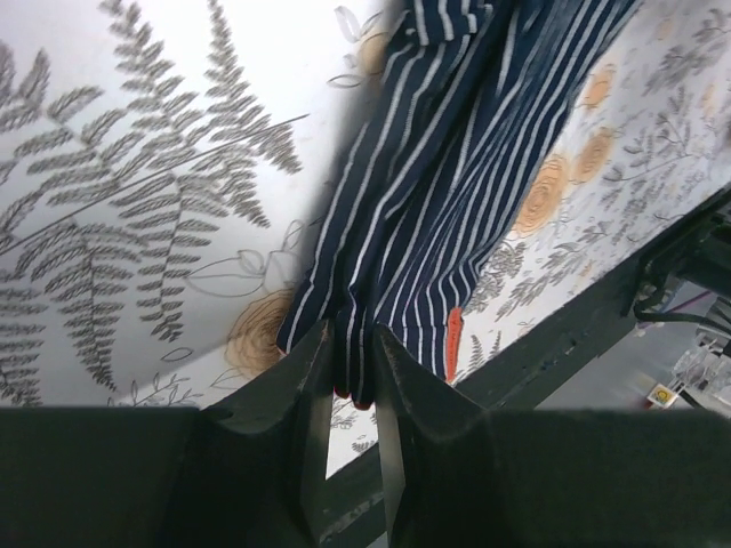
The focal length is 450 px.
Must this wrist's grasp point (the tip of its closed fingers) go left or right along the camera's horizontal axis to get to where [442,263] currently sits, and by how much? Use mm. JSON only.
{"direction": "right", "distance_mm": 32}

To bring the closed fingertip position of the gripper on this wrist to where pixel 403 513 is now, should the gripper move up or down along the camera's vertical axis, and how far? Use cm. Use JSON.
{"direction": "down", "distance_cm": 1.7}

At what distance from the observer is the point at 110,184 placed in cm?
10.6

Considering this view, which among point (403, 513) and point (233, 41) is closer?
point (403, 513)

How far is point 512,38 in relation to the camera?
128 mm

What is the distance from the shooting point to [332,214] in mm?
141

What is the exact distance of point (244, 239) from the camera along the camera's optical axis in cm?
13.5

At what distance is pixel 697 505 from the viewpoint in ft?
0.098

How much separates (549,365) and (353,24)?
1.039 feet

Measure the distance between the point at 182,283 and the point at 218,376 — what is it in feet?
0.137

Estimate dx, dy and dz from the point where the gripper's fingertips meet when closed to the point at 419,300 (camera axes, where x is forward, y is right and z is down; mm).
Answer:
(13, 24, -10)

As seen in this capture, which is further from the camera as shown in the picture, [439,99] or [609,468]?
[439,99]

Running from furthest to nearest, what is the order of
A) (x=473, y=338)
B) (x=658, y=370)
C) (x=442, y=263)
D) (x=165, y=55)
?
(x=658, y=370) > (x=473, y=338) > (x=442, y=263) > (x=165, y=55)

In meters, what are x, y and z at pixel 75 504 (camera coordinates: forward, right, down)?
(0.030, -0.019, 0.015)

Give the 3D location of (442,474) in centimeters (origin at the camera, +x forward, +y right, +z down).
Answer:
(4.5, 0.9, 2.0)

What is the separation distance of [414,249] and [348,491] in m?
0.178

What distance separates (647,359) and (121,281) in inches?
25.47

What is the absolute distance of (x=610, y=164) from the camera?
25.0 cm

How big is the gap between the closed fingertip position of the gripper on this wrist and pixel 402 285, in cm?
2.3

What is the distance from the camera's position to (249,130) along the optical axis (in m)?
0.119

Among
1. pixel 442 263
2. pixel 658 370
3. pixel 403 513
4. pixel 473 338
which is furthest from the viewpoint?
pixel 658 370

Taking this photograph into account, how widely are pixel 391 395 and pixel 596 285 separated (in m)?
0.298

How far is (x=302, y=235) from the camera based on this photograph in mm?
147

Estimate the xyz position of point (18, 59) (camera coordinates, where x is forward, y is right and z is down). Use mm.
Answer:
(86, -65, -42)

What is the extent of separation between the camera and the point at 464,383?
27.8 cm

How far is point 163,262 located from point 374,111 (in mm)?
77

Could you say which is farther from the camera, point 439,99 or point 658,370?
point 658,370
